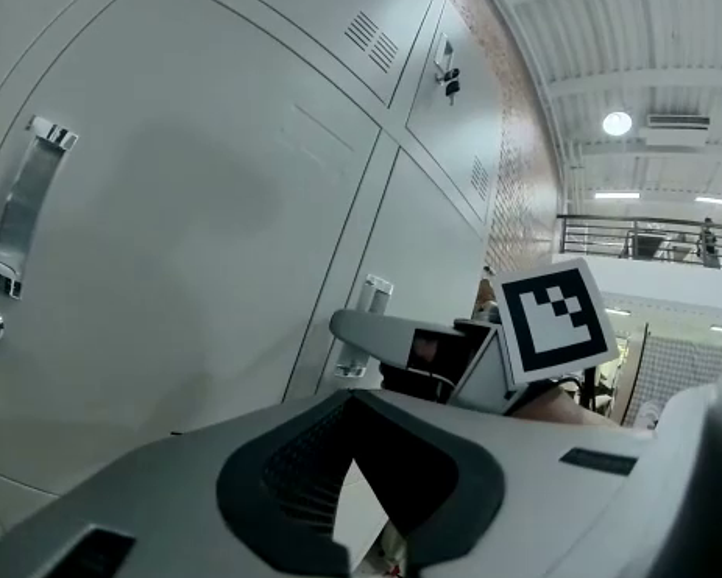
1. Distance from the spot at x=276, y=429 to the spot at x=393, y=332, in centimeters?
10.6
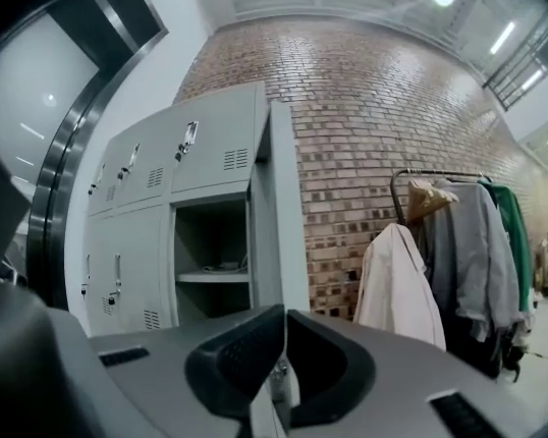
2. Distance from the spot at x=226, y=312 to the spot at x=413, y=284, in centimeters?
77.2
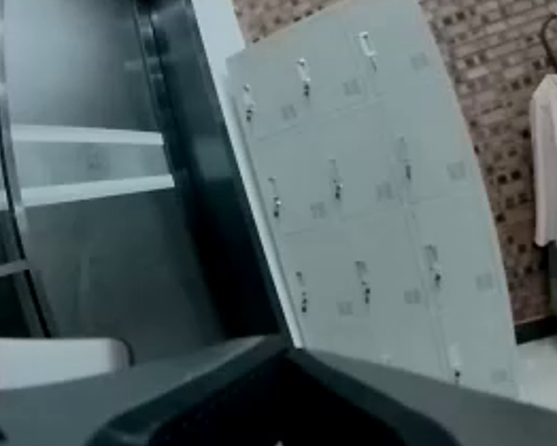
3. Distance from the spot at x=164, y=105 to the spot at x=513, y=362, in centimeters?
187.0
